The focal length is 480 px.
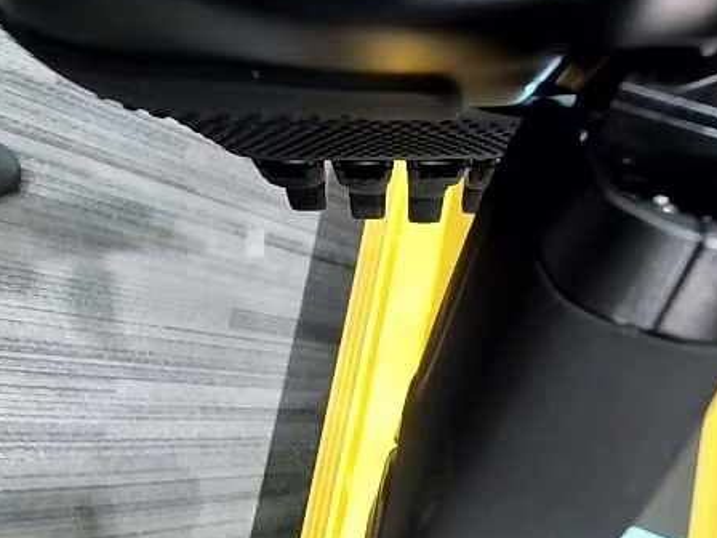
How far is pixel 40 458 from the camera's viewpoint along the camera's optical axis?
0.54 m

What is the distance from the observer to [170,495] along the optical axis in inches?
24.03

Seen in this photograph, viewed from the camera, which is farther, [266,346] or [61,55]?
[266,346]

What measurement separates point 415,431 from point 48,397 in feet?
1.91

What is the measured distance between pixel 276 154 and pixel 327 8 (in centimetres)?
5.6

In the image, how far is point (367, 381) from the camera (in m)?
0.53

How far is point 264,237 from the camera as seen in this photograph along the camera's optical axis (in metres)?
0.66

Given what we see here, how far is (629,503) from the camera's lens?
0.07 meters

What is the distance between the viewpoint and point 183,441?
2.022 ft

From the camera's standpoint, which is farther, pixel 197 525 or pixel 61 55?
pixel 197 525

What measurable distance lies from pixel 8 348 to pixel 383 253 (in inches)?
15.32

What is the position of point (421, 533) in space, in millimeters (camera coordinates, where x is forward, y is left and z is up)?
(76, -10, -41)

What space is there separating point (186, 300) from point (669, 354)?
0.61 meters

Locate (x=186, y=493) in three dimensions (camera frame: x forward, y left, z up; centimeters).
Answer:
(62.0, 20.7, -27.3)

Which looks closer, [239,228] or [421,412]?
[421,412]

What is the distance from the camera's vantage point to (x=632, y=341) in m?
0.05

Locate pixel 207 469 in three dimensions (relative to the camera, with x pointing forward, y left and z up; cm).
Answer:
(63.3, 18.6, -25.1)

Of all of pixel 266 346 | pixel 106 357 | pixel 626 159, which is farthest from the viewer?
pixel 266 346

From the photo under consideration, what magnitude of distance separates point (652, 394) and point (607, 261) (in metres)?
0.02

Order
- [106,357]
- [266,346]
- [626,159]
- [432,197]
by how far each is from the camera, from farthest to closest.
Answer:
[266,346] > [106,357] > [432,197] > [626,159]

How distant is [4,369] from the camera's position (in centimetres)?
52.1

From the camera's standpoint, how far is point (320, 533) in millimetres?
520

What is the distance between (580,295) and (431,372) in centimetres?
2.6
